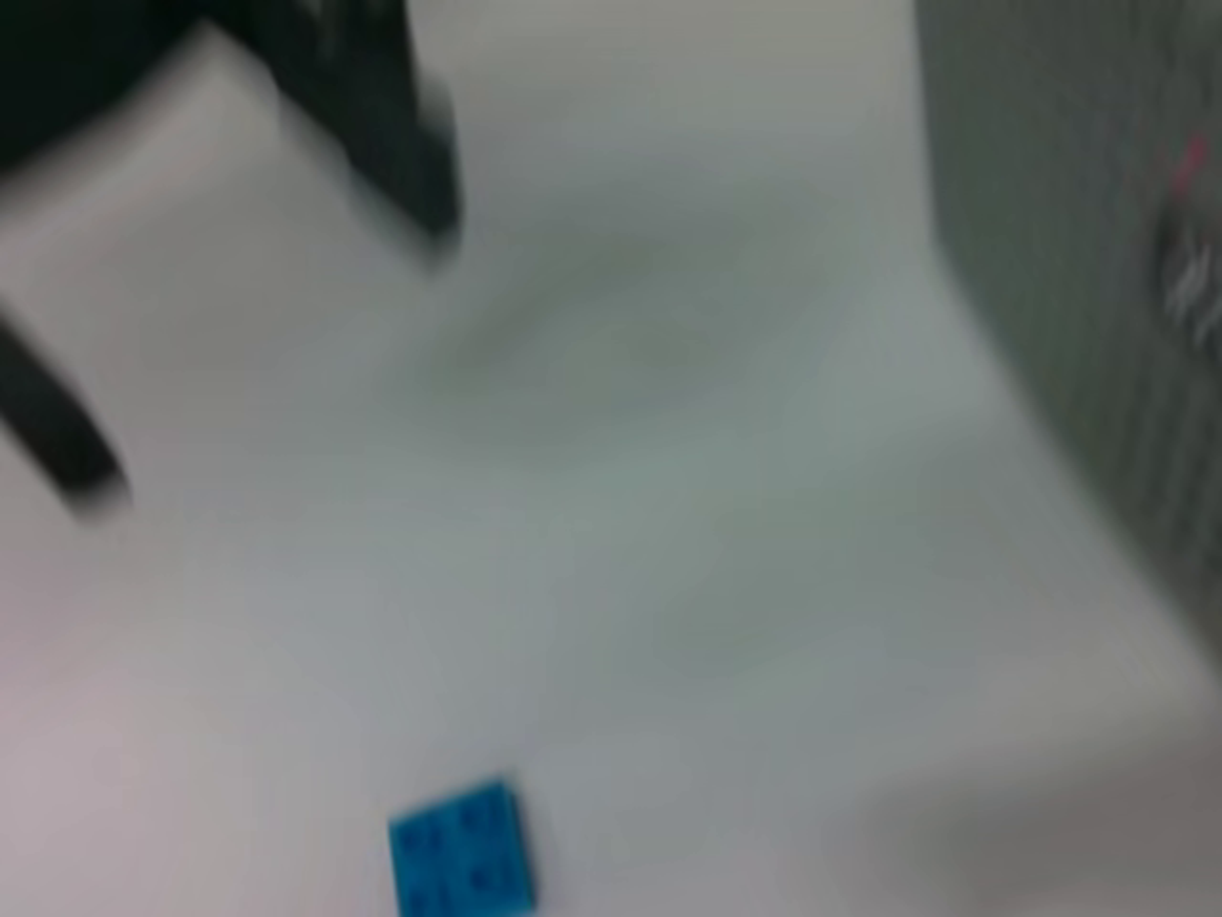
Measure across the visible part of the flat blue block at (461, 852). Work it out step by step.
Physical span: about 3.5 cm
Edges: (393, 861), (527, 845)
Span in pixels = sqrt((527 - 393)^2 + (861 - 845)^2) = 135 px
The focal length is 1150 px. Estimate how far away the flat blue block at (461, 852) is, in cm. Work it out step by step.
Depth = focal length * physical span / span in pixels = 1150 * 3.5 / 135 = 29.8 cm
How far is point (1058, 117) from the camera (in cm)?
22.5
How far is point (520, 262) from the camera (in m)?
0.411
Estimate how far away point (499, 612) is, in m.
0.334
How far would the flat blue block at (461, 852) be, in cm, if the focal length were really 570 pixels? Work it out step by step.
Depth = focal length * physical span / span in pixels = 570 * 3.5 / 135 = 14.8 cm
